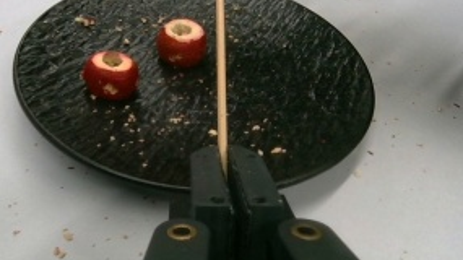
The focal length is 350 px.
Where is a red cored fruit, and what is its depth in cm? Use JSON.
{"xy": [111, 69], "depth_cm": 18.3}
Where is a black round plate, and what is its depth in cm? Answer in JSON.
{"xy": [299, 86], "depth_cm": 21.6}
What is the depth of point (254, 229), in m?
0.076
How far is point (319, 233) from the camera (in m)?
0.070
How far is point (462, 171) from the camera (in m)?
0.196
